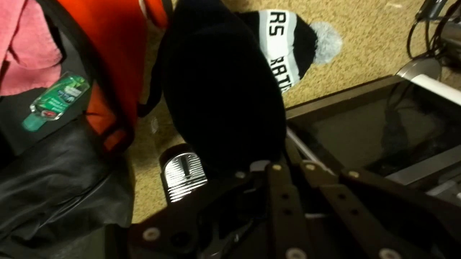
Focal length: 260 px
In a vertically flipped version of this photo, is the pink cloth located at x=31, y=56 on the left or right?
left
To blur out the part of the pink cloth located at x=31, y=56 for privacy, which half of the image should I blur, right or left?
left
